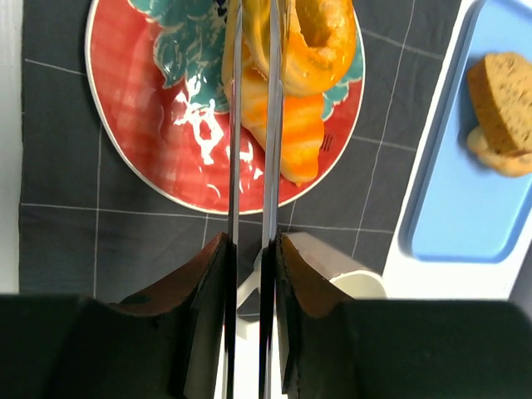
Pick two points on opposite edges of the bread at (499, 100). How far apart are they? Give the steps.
True span ~ 10.5 cm
Edge pixels: (499, 54), (499, 153)
Apparent span = 153 - 54 = 99 px
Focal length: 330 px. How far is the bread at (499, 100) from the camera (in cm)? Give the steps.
Distance = focal length * true span / apparent span = 330 * 10.5 / 99 = 35.0 cm
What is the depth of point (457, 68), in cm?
34.8
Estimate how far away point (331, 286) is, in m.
0.088
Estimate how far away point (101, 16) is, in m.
0.204
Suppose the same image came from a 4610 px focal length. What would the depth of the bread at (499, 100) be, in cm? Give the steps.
Distance = focal length * true span / apparent span = 4610 * 10.5 / 99 = 488.9 cm
